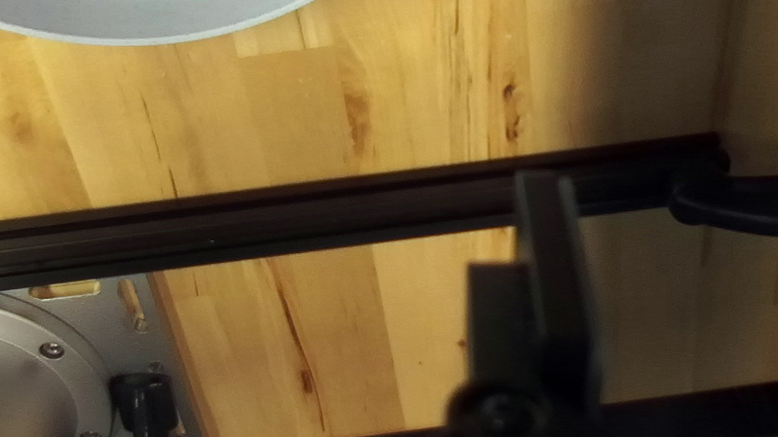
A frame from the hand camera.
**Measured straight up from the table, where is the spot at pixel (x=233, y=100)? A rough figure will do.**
About 0.00 m.

